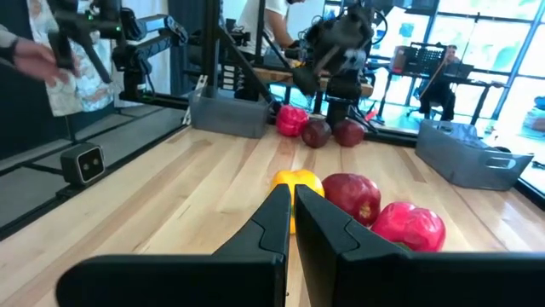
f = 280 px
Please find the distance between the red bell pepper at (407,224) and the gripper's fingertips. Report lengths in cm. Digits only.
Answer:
23.0
